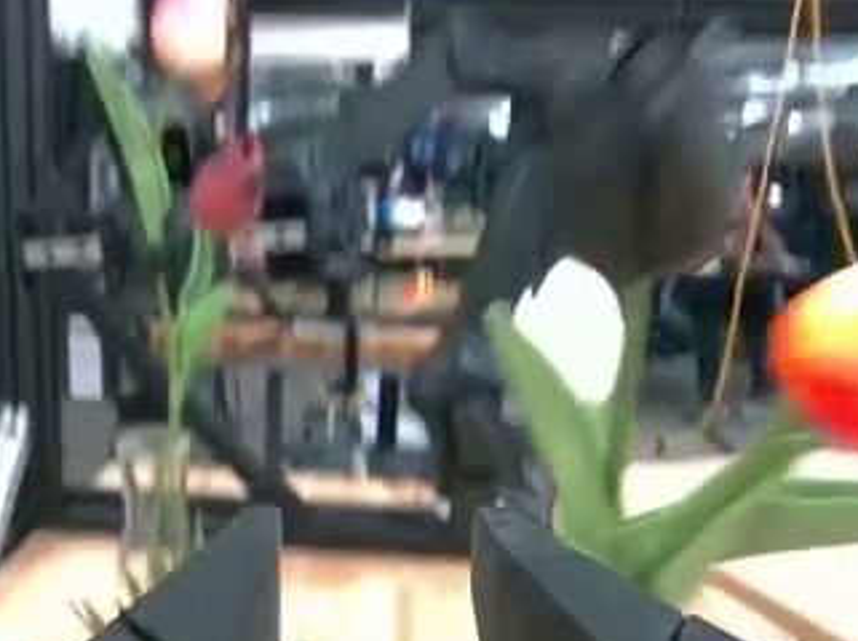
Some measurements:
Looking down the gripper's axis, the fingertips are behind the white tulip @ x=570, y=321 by 164 mm.
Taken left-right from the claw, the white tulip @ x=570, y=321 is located 68 mm right.
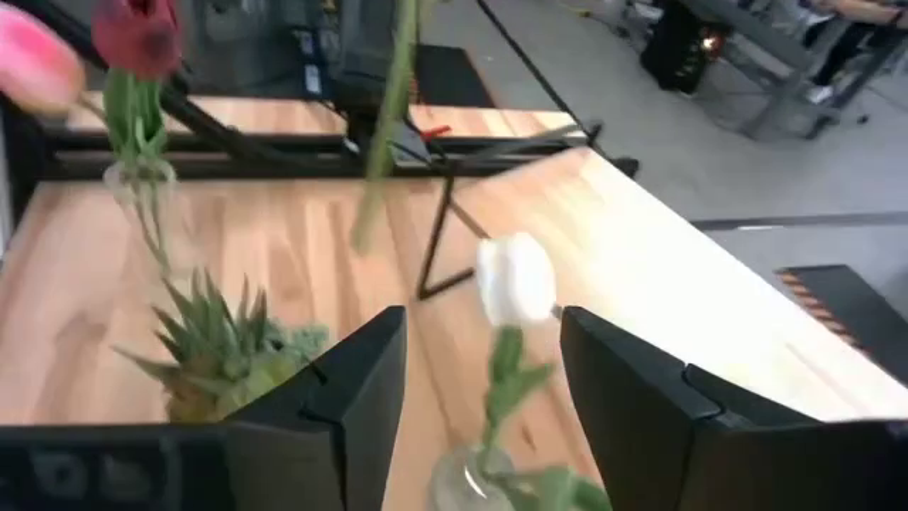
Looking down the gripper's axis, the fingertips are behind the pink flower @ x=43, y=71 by 116 mm.
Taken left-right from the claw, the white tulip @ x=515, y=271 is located 17 mm right.
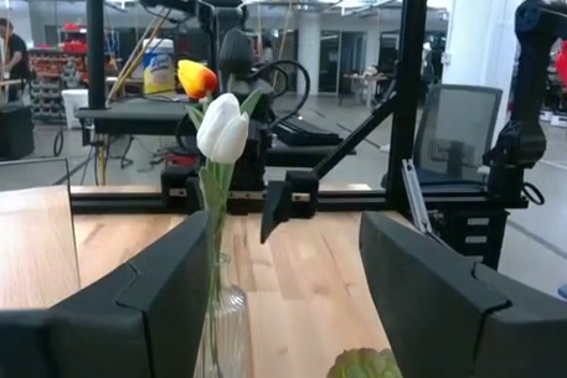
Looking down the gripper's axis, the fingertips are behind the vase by 194 mm.
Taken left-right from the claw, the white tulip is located 31 mm left.
